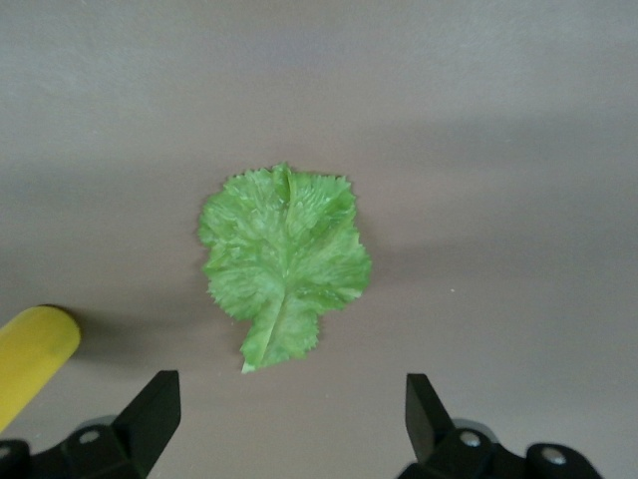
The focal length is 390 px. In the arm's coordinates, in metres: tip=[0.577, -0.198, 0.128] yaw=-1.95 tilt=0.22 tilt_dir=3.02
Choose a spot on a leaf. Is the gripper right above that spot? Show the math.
Leaf: pixel (289, 261)
Spot straight below the gripper: (294, 271)
Gap right in the image ≈ -0.003 m
Gap up in the image ≈ 0.007 m
Image right, in the arm's axes = (cos(yaw), sin(yaw)) = (cos(-1.95), sin(-1.95)) = (-0.370, -0.929)
Image up, in the arm's axes = (-sin(yaw), cos(yaw)) = (0.929, -0.370)
Move = gap right × image right + gap up × image up = -0.003 × (-0.370, -0.929) + 0.007 × (0.929, -0.370) = (0.008, 0.000) m
New position = tip + move = (0.577, -0.198) + (0.008, 0.000) = (0.585, -0.198) m
Distance to move = √(0.008² + 0.000²) = 0.008 m
Lined up (within 0.02 m)? 0.008 < 0.02, so yes
